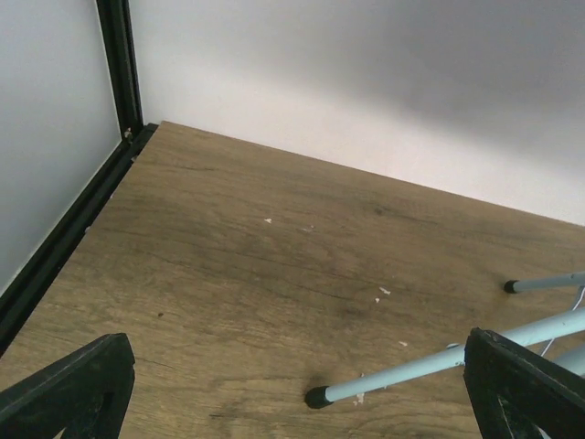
Input: Please tell me the depth of the surface at column 324, row 251 as seen from the camera.
1: 6.5 inches
2: 3.8 inches
3: 19.4 inches
4: 11.3 inches
Output: 3
Input: What depth would a depth sensor at the camera report for the stand leg at column 411, row 370?
1: 17.0 inches
2: 11.5 inches
Output: 2
Input: So how far away from us is the surface at column 69, row 311 in this picture?
1: 3.7 inches
2: 7.4 inches
3: 14.6 inches
4: 1.9 inches
Output: 3
Input: Compute the depth of the surface at column 539, row 99 in camera coordinates.
1: 35.5 inches
2: 19.7 inches
Output: 2
Input: Which sits in front relative to the camera, the black rail at column 64, row 238 or the surface at column 157, row 329?
1: the surface at column 157, row 329
2: the black rail at column 64, row 238
Output: 1
